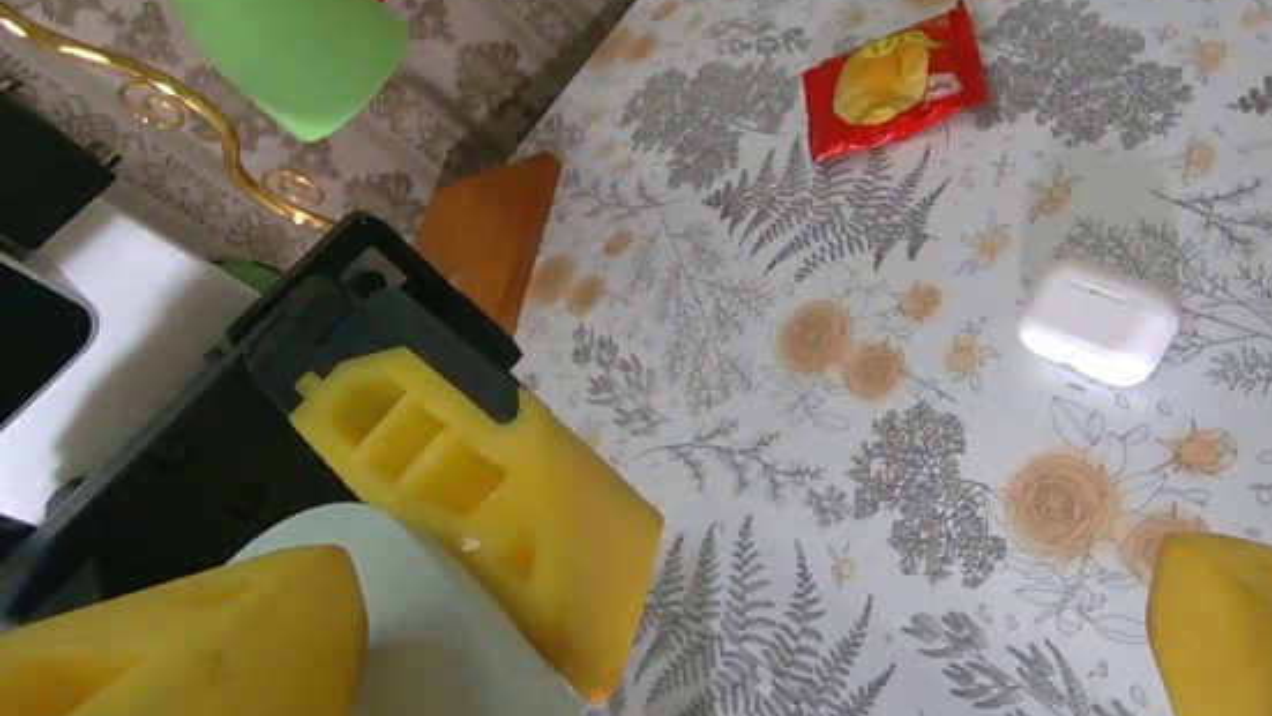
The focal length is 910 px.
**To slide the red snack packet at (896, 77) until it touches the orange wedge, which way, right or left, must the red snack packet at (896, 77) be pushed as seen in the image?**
left

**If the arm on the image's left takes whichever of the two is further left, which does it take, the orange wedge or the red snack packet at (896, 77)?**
the orange wedge

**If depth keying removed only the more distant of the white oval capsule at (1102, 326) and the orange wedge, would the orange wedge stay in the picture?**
no

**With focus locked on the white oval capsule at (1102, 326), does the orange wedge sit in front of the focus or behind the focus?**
behind the focus

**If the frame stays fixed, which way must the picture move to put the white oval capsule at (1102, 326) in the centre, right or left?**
left

